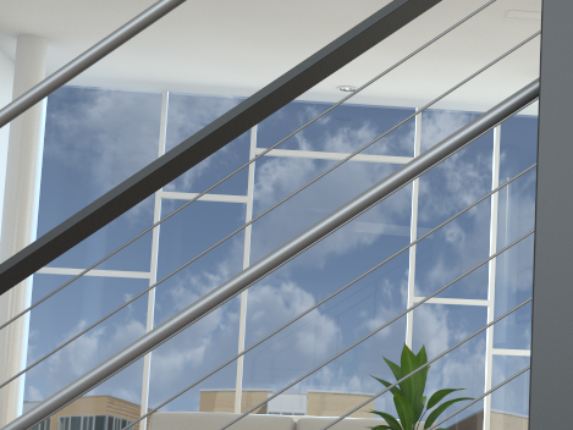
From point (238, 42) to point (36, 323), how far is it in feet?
7.23

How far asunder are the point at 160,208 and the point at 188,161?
218 inches

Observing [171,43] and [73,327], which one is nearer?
[171,43]

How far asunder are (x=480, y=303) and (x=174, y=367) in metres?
1.89

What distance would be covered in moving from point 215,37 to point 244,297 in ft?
5.68

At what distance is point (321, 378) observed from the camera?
6.52m

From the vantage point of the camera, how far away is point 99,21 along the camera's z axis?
5426 millimetres

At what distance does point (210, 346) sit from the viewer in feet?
21.5

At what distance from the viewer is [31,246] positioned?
3.87 feet

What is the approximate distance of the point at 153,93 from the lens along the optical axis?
678 centimetres

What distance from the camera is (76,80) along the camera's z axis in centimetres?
663

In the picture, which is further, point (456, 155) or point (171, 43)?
point (456, 155)

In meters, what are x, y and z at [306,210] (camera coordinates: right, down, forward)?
(0.12, -0.03, 6.66)

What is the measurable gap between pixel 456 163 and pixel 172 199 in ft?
5.74

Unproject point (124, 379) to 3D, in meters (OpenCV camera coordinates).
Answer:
(-0.96, 0.98, 6.55)

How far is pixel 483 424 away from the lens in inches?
254

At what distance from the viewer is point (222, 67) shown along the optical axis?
6.10 meters

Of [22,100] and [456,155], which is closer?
[22,100]

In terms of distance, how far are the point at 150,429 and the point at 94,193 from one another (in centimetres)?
225

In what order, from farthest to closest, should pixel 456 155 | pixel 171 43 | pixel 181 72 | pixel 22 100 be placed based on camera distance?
pixel 456 155 → pixel 181 72 → pixel 171 43 → pixel 22 100

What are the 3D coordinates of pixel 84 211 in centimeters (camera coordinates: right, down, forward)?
(-21, 0, 117)

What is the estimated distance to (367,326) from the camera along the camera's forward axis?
21.5 ft

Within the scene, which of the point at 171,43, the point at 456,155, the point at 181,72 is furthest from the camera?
the point at 456,155
